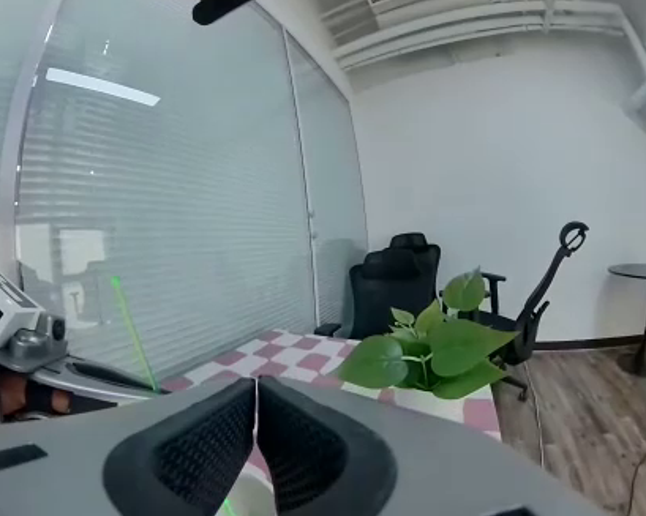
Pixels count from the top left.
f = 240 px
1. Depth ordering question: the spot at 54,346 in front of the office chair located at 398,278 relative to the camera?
yep
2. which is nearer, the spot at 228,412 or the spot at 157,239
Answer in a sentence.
Of the spot at 228,412 and the spot at 157,239, the lower depth value goes to the spot at 228,412.
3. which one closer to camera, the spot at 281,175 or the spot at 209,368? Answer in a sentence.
When the spot at 281,175 and the spot at 209,368 are compared by distance to the camera, the closer is the spot at 209,368.
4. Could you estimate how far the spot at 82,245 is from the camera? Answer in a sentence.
Along the camera's viewing axis, the spot at 82,245 is 30.9 centimeters out.
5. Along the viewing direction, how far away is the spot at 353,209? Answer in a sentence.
Relative to the camera, the spot at 353,209 sits at a depth of 177.0 centimeters.
